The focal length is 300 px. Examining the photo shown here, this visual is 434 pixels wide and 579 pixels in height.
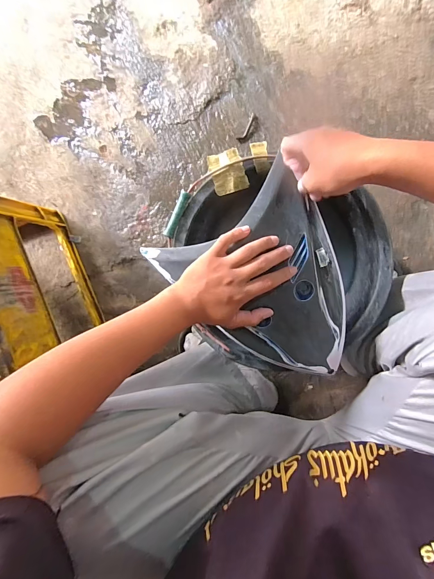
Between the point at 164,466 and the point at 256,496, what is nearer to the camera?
the point at 256,496

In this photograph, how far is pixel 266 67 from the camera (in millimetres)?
655

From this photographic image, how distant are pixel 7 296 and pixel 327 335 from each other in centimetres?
57.2

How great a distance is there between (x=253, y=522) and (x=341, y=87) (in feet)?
2.56

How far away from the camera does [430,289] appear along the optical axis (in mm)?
356

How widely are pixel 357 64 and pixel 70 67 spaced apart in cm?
69.1

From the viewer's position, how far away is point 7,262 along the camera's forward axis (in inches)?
24.80

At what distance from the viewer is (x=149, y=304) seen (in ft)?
1.28

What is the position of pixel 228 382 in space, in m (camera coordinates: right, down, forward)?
(0.032, 0.177, 0.586)

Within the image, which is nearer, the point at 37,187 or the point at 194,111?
the point at 194,111

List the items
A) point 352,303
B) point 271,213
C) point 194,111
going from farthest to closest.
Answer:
point 194,111 > point 352,303 > point 271,213

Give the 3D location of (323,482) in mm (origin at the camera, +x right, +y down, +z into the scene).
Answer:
(113, 196, 301)

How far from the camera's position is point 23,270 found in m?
0.66

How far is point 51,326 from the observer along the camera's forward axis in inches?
26.07

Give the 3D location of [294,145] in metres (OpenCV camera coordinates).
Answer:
(0.101, -0.181, 0.354)

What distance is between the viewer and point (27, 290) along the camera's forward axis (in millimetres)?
647

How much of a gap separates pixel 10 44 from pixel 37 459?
100.0 centimetres

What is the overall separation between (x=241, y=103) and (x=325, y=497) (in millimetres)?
750

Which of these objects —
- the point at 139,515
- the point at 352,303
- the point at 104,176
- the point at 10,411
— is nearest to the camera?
the point at 10,411

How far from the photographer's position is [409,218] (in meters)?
0.61

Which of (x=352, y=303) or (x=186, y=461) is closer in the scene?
(x=186, y=461)

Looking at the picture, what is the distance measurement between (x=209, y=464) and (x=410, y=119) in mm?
757

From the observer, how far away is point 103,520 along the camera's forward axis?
0.30m
